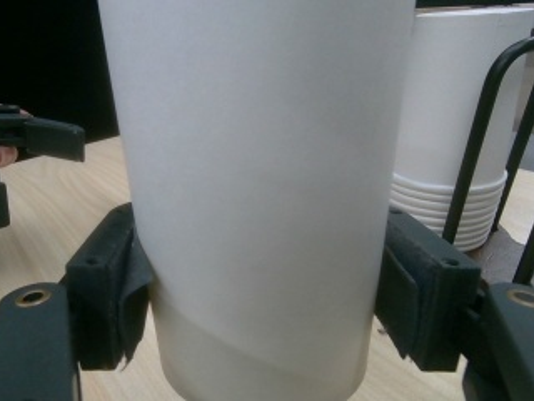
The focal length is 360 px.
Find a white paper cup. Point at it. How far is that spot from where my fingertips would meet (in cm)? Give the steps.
Where the fingertips would meet: at (248, 221), depth ≈ 11.2 cm
White paper cup: at (257, 81), depth ≈ 4.6 cm
Ahead = object depth - fingertip depth = 4.6 - 11.2 = -6.6 cm
Right of the fingertips ≈ -0.4 cm
Down from the fingertips ≈ -2.2 cm
Total distance = √(ahead² + right² + down²) = √((-6.6)² + (-0.4)² + (-2.2)²) = 7.0 cm
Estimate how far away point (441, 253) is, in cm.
6.3
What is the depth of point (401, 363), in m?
0.171
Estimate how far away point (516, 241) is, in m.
0.247
